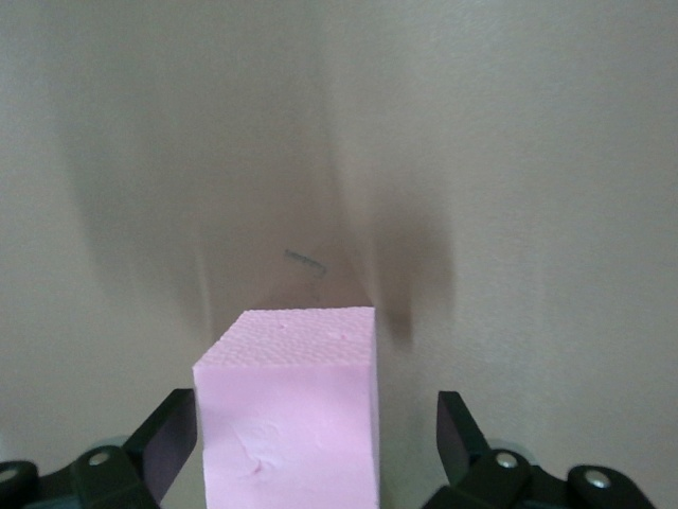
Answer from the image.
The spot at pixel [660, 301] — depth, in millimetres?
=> 172 mm
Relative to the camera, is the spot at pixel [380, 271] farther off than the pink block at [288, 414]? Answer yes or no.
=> yes
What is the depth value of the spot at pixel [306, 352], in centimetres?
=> 13.4 cm
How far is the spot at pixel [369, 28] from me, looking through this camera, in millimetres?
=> 161 mm
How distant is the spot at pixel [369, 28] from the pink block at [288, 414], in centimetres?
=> 14.6 cm
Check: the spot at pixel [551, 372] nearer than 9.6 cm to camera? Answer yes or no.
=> no
